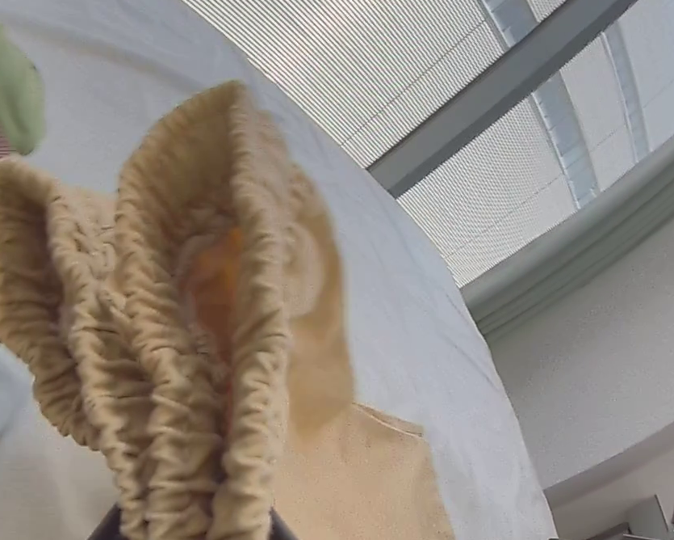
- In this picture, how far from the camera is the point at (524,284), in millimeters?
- It's 1945 mm away.
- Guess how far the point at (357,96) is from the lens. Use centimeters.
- That's 136 cm.
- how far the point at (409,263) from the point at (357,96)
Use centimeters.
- Around 65 cm, point to point.
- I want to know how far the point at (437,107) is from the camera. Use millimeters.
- About 1486 mm.
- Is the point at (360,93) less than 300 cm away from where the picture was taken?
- yes
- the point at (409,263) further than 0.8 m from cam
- yes
